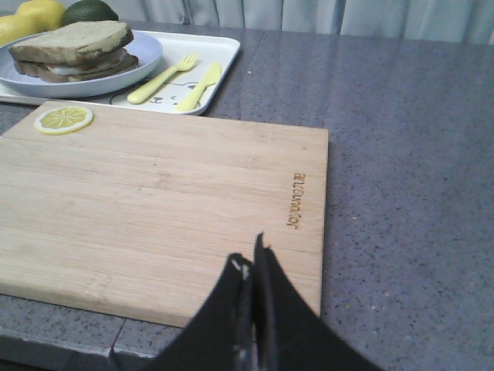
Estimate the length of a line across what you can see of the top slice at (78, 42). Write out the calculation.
Actual span ≈ 15.0 cm
Endpoints: (16, 60), (129, 29)
Apparent span = √((129 - 16)² + (60 - 29)²) = 117 px
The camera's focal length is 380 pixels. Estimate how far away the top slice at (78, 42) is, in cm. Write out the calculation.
Depth = focal length × actual span / apparent span = 380 × 15.0 / 117 = 48.7 cm
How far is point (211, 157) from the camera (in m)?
0.366
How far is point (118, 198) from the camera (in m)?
0.320
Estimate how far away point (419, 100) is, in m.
0.501
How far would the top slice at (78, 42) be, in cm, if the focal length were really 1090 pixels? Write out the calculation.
Depth = focal length × actual span / apparent span = 1090 × 15.0 / 117 = 139.7 cm
